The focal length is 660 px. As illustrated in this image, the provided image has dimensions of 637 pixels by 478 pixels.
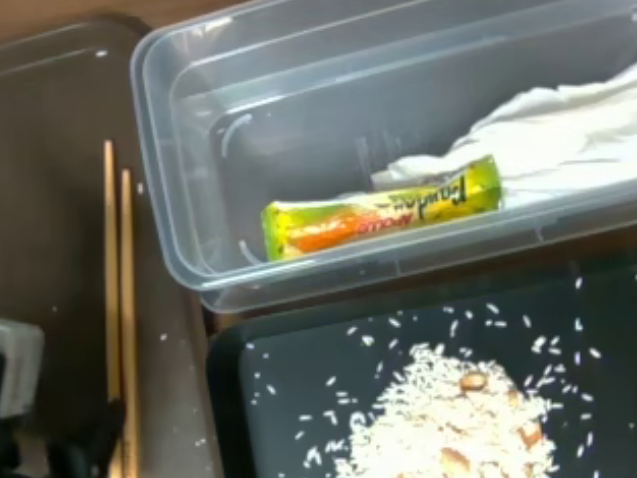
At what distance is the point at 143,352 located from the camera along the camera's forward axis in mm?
397

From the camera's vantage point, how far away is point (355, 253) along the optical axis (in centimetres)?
35.4

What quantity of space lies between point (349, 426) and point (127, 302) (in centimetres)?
15.4

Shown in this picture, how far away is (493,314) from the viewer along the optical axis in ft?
1.247

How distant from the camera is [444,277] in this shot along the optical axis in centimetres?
38.7

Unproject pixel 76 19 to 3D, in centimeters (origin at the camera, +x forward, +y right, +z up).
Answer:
(44.0, -16.2, 14.6)

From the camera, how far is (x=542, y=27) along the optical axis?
399 mm

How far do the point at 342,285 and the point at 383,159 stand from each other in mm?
80

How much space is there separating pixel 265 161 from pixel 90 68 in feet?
0.445

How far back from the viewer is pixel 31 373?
0.982ft

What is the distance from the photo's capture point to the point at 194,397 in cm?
38.9

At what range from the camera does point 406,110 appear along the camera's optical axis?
0.406 m

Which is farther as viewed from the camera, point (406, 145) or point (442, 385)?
point (406, 145)

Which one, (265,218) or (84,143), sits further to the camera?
(84,143)

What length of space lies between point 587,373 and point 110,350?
0.278 metres

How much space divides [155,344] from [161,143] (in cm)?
13.4

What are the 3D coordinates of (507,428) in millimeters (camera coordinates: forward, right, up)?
(367, 105, -106)

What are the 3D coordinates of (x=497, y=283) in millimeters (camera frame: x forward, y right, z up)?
(382, 102, -26)

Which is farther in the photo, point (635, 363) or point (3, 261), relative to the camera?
point (3, 261)

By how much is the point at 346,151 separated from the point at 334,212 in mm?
54

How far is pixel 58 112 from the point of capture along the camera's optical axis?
431mm
